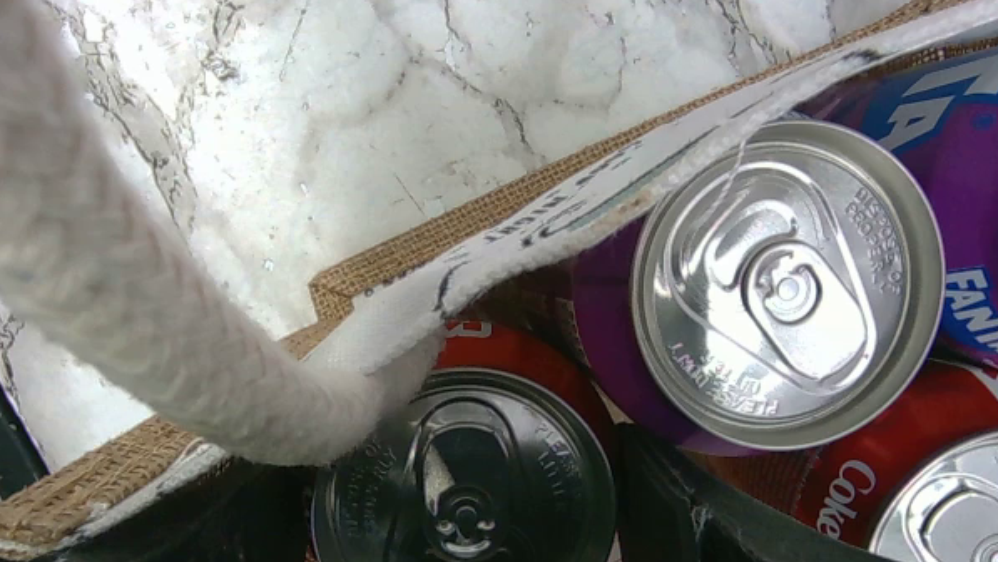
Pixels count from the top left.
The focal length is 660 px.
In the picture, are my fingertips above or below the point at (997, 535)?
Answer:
Above.
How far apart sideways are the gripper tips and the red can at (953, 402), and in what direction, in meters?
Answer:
Right: 0.094 meters.
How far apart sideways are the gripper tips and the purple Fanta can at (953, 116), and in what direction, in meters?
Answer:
Right: 0.087 meters.
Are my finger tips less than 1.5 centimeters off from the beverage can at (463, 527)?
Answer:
No.
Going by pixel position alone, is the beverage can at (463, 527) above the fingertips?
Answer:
No.
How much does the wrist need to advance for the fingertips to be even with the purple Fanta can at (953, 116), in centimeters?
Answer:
Roughly 2.2 centimeters.
